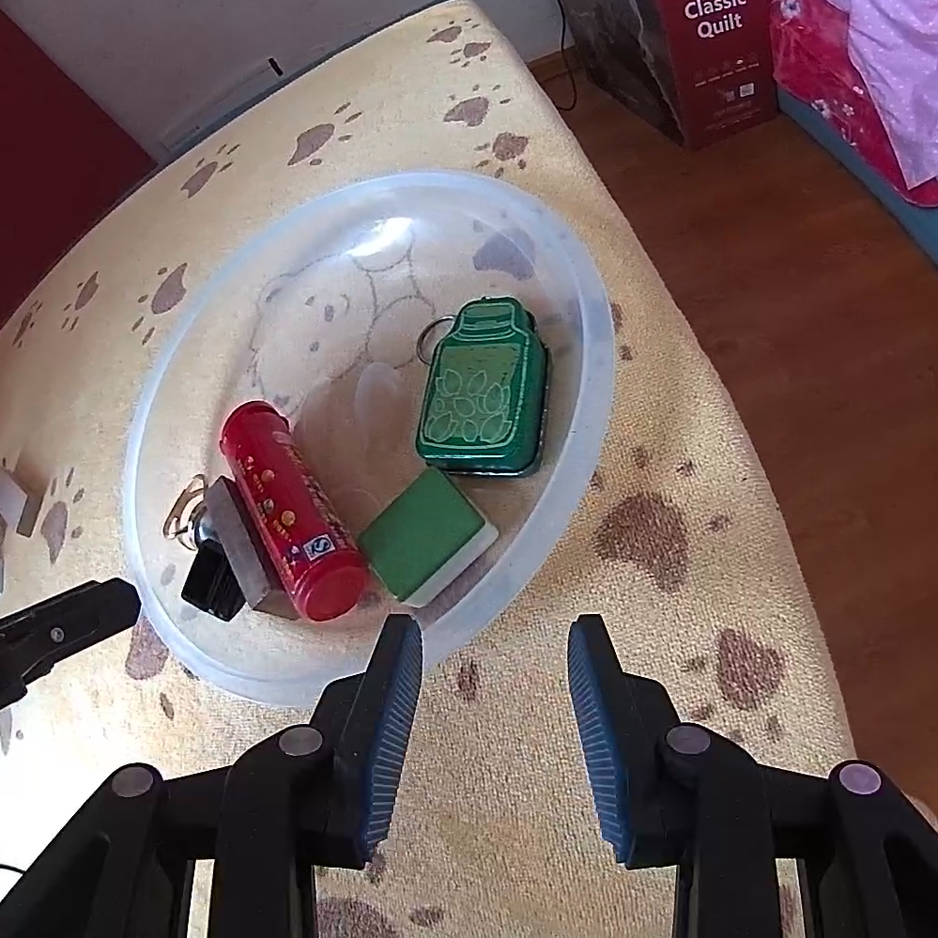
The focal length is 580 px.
Between the red quilt box and the small black block located at [211, 583], the object deeper in the scene is the red quilt box.
To grasp the green block located at [425, 534], the gripper must open about 1.6 in.
The photo places the green block located at [425, 534] at a depth of 7.3 in.
Measured from the camera, the red tube is 7.4 in away.
In this image, the depth of the green jar-shaped case is roughly 7.6 in.
The physical width of the green jar-shaped case comes out to 1.7 in.
